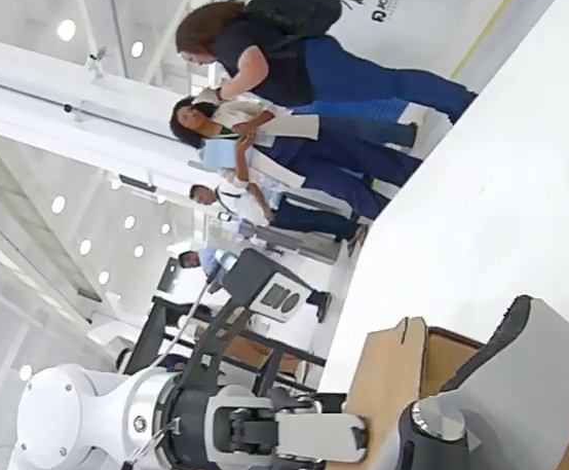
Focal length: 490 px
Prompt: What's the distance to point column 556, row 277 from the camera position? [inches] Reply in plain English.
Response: Seen from the camera, point column 556, row 277 lies at a depth of 10.9 in.

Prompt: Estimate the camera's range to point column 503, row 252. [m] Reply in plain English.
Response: The distance from the camera to point column 503, row 252 is 0.348 m.

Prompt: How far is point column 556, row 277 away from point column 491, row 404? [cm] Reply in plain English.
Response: The Euclidean distance from point column 556, row 277 to point column 491, row 404 measures 21.7 cm.

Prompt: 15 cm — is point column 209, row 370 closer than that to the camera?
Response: no

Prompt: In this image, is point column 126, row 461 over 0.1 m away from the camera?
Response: yes

